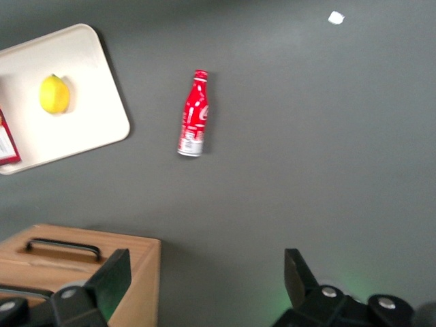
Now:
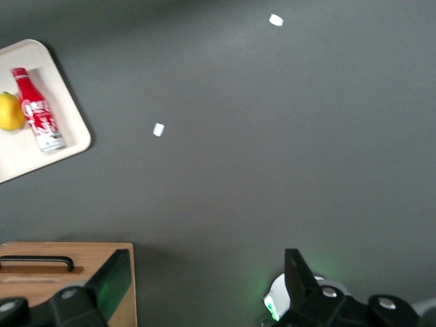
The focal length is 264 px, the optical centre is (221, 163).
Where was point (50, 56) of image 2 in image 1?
[99, 42]
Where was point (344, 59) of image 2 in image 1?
[408, 65]
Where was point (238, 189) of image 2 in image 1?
[275, 195]
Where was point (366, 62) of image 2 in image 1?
[434, 70]
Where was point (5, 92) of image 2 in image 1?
[52, 75]
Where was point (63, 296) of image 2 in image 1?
on the gripper
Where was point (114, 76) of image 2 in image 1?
[159, 66]
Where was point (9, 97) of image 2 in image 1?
[56, 80]
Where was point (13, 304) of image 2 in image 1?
on the gripper
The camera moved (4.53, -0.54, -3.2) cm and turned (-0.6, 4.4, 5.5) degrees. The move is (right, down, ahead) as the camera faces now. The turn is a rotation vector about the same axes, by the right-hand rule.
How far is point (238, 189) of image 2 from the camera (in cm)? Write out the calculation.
In image 1: (275, 195)
Lens distortion: small
With the camera's turn undone = (275, 195) rotated by (0.6, -4.4, -5.5) degrees = (257, 188)
Parallax in x = 257 − 238 = 19 px
Pixels from centre = 257 − 221 = 36 px
Depth = (focal length × move right − pixels from centre × move ahead) / parallax = (264 × 4.53 − 36 × (-3.2)) / 19 = (1195.92 − (-115.2)) / 19 = 1311.12 / 19 = 69.0 cm
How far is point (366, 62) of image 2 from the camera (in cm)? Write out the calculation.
In image 1: (434, 70)
Lens distortion: small
With the camera's turn undone = (434, 70) rotated by (0.6, -4.4, -5.5) degrees = (394, 54)
Parallax in x = 394 − 366 = 28 px
Pixels from centre = 394 − 221 = 173 px
Depth = (focal length × move right − pixels from centre × move ahead) / parallax = (264 × 4.53 − 173 × (-3.2)) / 28 = (1195.92 − (-553.6)) / 28 = 1749.52 / 28 = 62.5 cm
